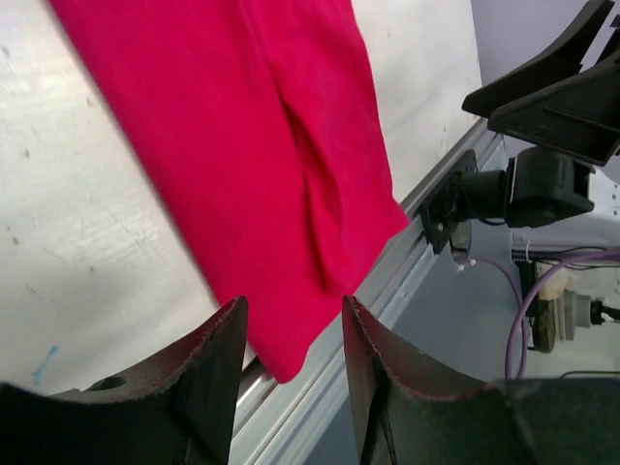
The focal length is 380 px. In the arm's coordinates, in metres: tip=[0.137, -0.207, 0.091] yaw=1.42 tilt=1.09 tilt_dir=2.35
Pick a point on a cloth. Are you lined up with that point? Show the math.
Cloth: at (242, 101)
Going straight down, the gripper lands at: (177, 275)
Gap right in the picture: about 0.043 m
Gap up in the picture: about 0.104 m
Picture right, in the arm's axes = (cos(yaw), sin(yaw)) = (cos(1.42), sin(1.42)) = (0.150, 0.989)
Picture up, in the arm's axes = (-sin(yaw), cos(yaw)) = (-0.989, 0.150)
Move = gap right * picture right + gap up * picture up = 0.043 * (0.150, 0.989) + 0.104 * (-0.989, 0.150) = (-0.096, 0.058) m
New position = tip + move = (0.137, -0.207) + (-0.096, 0.058) = (0.041, -0.149) m
Distance to move = sqrt((-0.096)^2 + 0.058^2) = 0.112 m
Lined up (within 0.02 m)? 0.112 >= 0.02, so no
